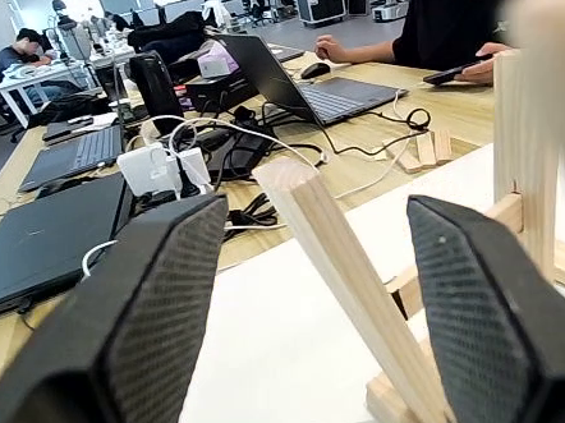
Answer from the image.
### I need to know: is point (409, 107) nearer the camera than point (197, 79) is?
Yes.

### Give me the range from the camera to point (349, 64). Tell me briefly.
Measured from the camera, point (349, 64) is 131.8 centimeters away.

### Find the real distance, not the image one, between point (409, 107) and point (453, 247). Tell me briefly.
Straight-line distance, point (409, 107) to point (453, 247): 84.1 centimeters.

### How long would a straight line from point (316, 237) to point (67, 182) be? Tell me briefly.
Taking depth into account, point (316, 237) and point (67, 182) are 90.7 centimeters apart.

